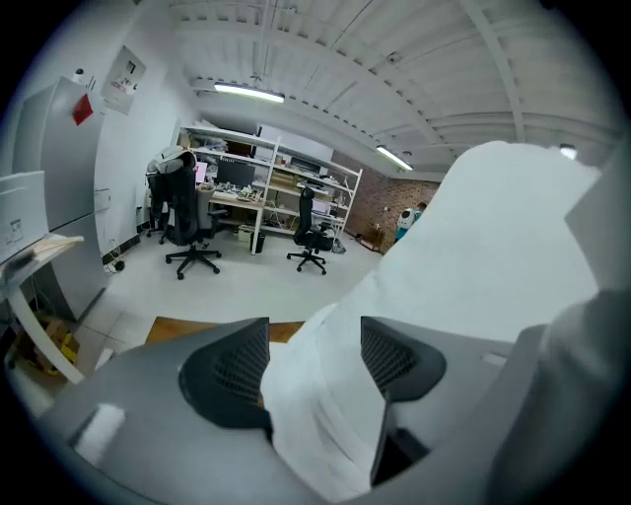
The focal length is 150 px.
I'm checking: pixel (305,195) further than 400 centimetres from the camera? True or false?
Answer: false
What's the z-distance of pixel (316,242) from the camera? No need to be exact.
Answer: about 169 centimetres
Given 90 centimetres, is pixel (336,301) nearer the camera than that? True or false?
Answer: false
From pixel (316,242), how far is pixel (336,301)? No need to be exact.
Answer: about 69 centimetres
